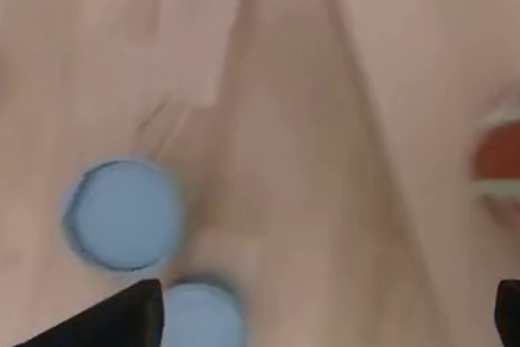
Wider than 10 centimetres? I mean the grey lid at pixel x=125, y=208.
no
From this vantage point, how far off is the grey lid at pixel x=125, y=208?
27.3 centimetres
